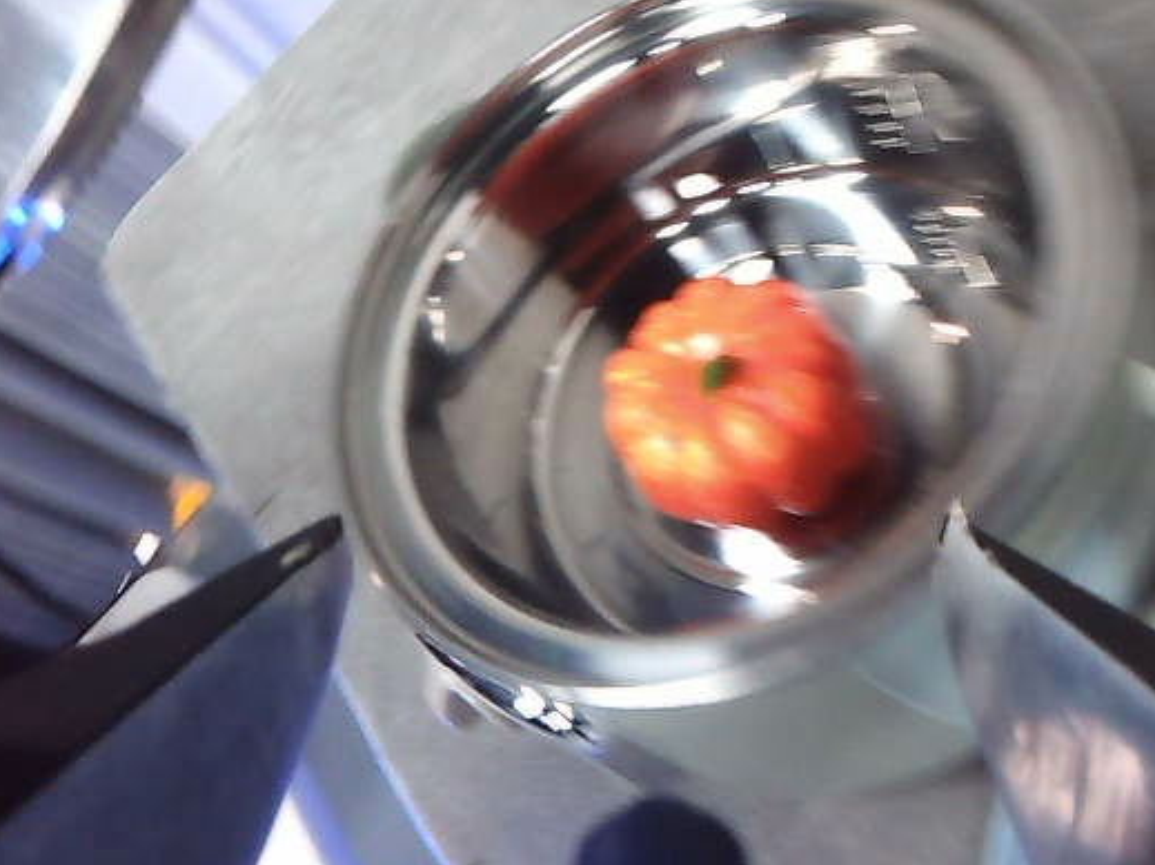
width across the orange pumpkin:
8 cm
